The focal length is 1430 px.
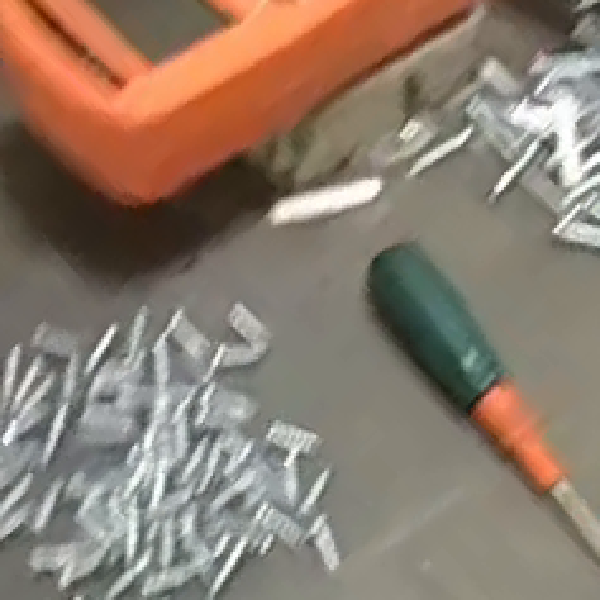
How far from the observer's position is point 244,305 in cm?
36.5

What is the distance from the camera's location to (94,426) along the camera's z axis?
1.134ft

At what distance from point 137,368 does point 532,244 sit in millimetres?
111

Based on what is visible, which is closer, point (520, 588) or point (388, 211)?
point (520, 588)

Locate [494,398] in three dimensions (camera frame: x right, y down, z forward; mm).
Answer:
(47, 24, 345)

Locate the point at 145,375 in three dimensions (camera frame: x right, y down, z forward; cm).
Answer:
(-3.8, 1.9, 35.5)

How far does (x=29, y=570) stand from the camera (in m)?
0.32

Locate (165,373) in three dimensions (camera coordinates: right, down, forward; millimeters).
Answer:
(-33, 18, 355)

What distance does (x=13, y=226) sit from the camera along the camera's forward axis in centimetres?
38.1

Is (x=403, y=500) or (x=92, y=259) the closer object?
(x=403, y=500)

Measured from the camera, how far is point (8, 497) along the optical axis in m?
0.33

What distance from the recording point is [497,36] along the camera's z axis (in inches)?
16.85

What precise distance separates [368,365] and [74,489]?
0.256ft

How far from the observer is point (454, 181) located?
0.40 m

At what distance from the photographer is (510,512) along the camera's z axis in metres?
0.34

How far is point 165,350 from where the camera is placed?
359 mm

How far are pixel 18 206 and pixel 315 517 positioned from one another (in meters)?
0.12

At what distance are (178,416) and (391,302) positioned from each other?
6.1cm

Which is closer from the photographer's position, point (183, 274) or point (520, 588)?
point (520, 588)
